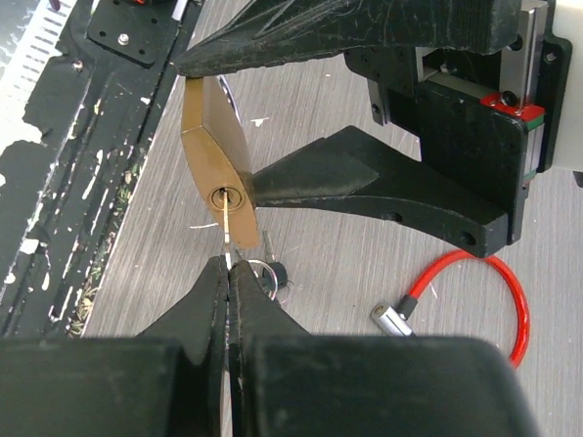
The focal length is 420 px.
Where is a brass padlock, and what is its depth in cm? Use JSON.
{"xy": [215, 150], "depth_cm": 15.4}
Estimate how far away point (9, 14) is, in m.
0.387
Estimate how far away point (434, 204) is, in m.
0.171
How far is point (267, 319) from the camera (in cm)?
9.0
